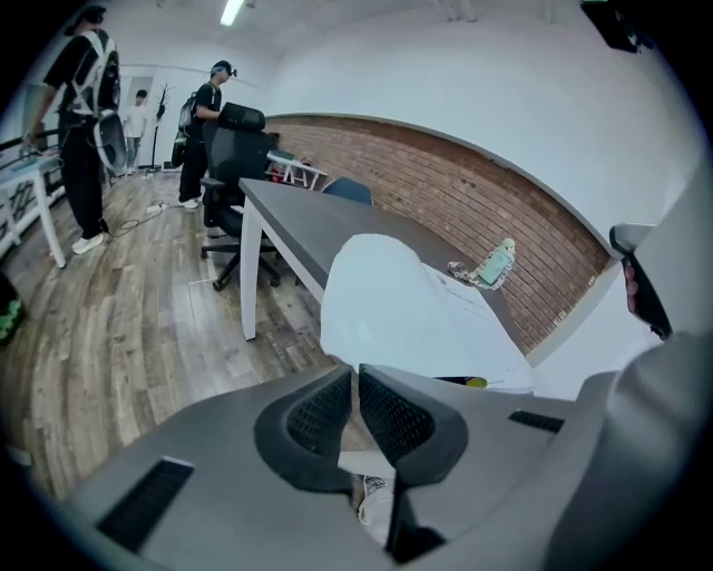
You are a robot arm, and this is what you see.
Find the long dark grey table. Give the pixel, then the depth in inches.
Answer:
x=318, y=224, 13.0 inches
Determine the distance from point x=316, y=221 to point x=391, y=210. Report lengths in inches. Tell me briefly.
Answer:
Point x=316, y=221 and point x=391, y=210 are 54.3 inches apart.
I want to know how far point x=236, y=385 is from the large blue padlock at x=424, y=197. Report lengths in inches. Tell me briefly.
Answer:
I can't spot any large blue padlock.
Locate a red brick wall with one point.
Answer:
x=468, y=196
